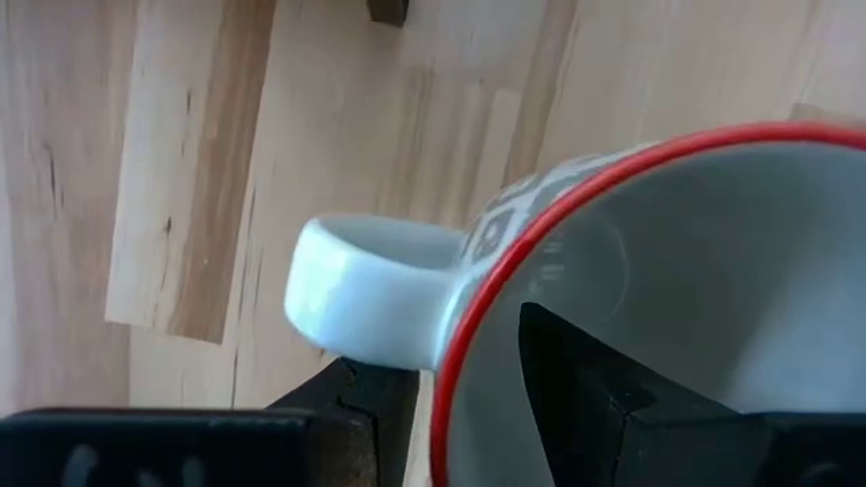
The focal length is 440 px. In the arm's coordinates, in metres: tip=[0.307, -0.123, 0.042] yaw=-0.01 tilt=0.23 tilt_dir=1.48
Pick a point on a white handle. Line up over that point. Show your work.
White handle: at (374, 271)
Spot straight below the gripper: (461, 280)
Offset right in the image ≈ -0.020 m
Offset up in the image ≈ 0.021 m
Image right, in the arm's axes = (cos(yaw), sin(yaw)) = (cos(-0.01), sin(-0.01)) = (1.000, -0.010)
Image up, in the arm's axes = (-sin(yaw), cos(yaw)) = (0.010, 1.000)
Move = offset right · image right + offset up · image up = -0.020 · (1.000, -0.010) + 0.021 · (0.010, 1.000) = (-0.020, 0.021) m
Target = tip + move = (0.307, -0.123) + (-0.020, 0.021) = (0.287, -0.102) m
Length of the move = √((-0.020)² + 0.021²) = 0.029 m
Lined up before moving (within 0.02 m)? 0.029 ≥ 0.02, so no
